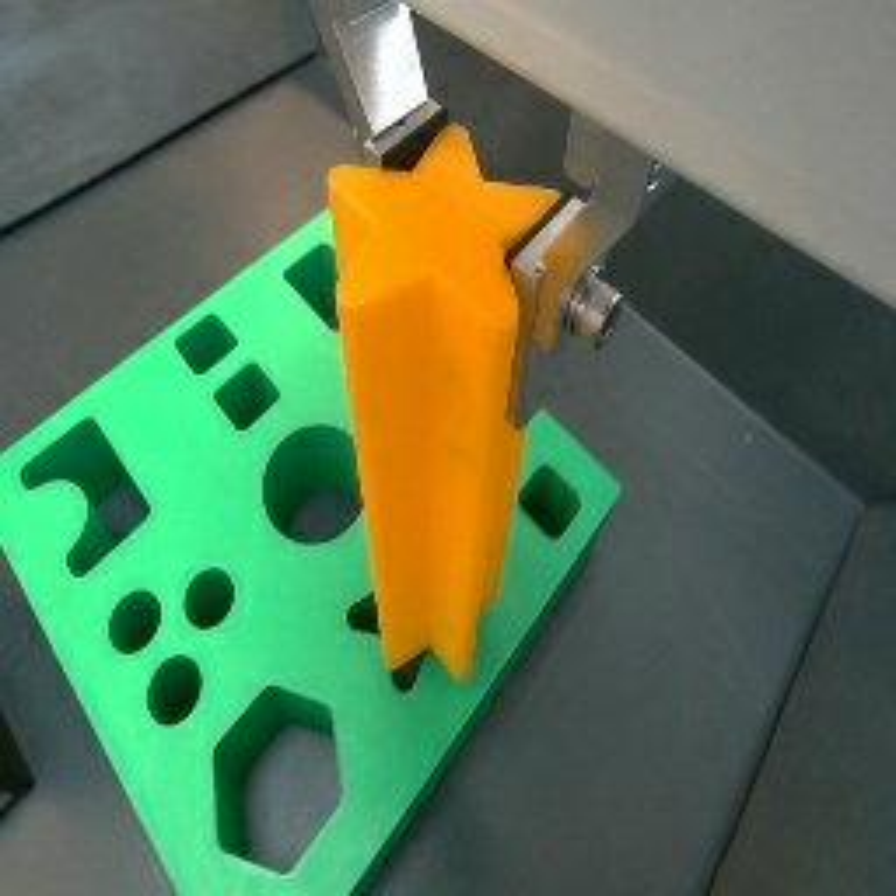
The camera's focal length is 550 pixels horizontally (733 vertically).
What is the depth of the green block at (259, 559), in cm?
24.8
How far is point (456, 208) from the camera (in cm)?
12.0
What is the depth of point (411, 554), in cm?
16.8
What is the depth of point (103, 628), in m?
0.232
